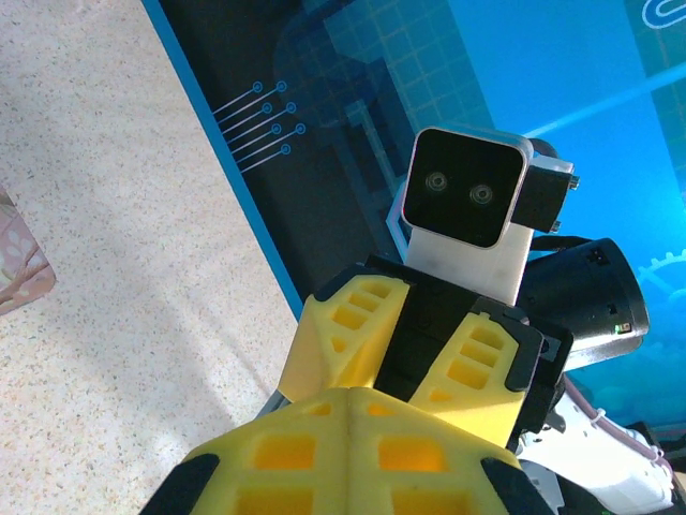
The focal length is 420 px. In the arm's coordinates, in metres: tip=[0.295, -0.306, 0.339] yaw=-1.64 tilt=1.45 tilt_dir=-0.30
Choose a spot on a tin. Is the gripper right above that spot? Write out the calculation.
Tin: pixel (16, 268)
Going straight down, the gripper lands: left of the picture
Offset right in the picture ≈ -0.023 m (measured parallel to the ground, though from here the point appears right of the landing spot)
Offset up in the picture ≈ 0.145 m
Picture right, in the arm's axes = (cos(yaw), sin(yaw)) = (cos(-1.64), sin(-1.64)) = (-0.069, -0.998)
Picture up, in the arm's axes = (-sin(yaw), cos(yaw)) = (0.998, -0.069)
Move = offset right × picture right + offset up × picture up = -0.023 × (-0.069, -0.998) + 0.145 × (0.998, -0.069) = (0.146, 0.013) m
New position = tip + move = (0.295, -0.306) + (0.146, 0.013) = (0.441, -0.293) m
Distance to move = √(0.146² + 0.013²) = 0.147 m
Lined up (within 0.02 m)? 0.147 ≥ 0.02, so no
